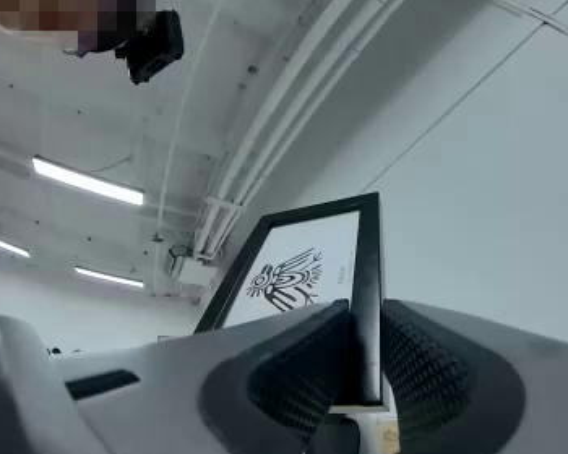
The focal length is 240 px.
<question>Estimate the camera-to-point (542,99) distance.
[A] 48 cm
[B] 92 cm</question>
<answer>A</answer>
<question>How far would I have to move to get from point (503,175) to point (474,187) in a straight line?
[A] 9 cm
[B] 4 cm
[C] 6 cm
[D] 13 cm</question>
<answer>D</answer>
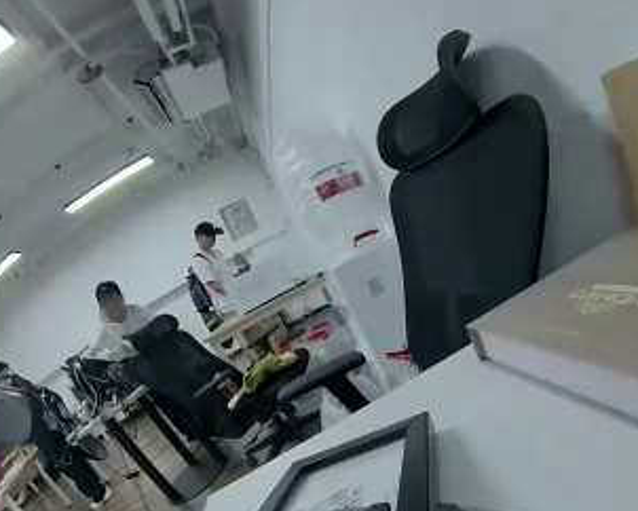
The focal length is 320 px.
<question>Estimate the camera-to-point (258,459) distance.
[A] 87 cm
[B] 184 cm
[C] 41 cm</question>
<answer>B</answer>
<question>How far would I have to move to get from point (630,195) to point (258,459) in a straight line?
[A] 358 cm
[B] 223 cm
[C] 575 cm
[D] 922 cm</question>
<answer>B</answer>
